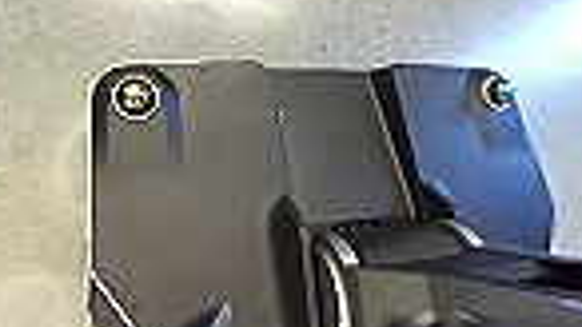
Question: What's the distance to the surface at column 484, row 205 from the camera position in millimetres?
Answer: 533 millimeters

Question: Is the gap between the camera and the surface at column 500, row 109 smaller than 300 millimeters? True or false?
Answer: False

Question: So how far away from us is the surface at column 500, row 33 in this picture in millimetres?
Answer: 1098 millimeters

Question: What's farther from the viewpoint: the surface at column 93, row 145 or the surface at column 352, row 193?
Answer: The surface at column 352, row 193

